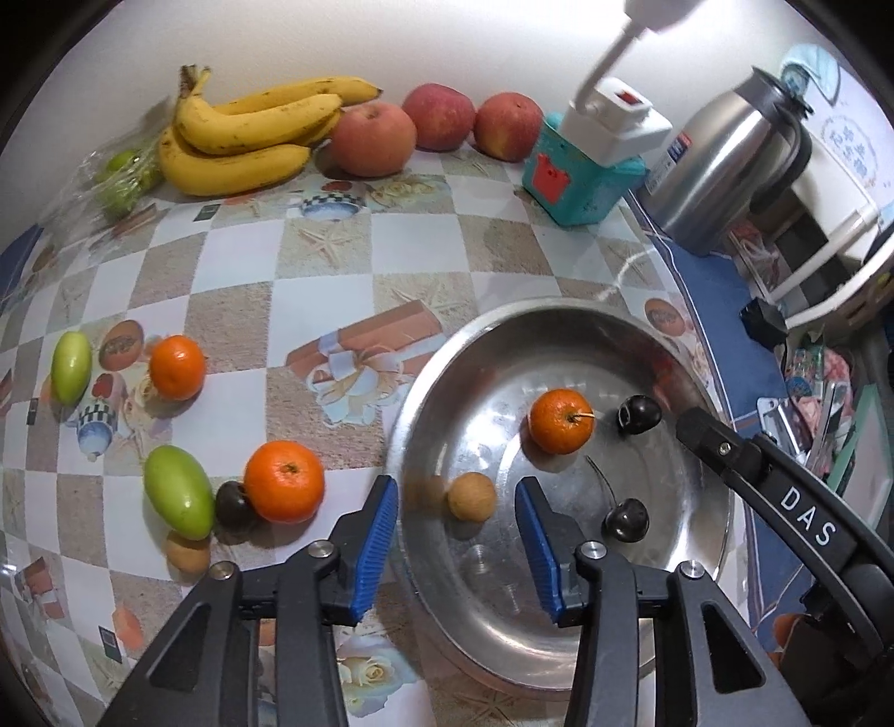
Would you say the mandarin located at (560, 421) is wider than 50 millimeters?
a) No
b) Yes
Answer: a)
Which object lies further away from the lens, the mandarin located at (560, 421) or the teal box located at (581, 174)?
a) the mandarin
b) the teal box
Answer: b)
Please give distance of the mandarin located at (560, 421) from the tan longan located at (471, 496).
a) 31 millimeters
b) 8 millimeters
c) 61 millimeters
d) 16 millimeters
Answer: c)
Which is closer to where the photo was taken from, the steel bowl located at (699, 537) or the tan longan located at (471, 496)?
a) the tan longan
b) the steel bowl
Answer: a)
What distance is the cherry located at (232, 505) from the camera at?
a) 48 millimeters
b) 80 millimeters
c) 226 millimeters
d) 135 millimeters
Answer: d)
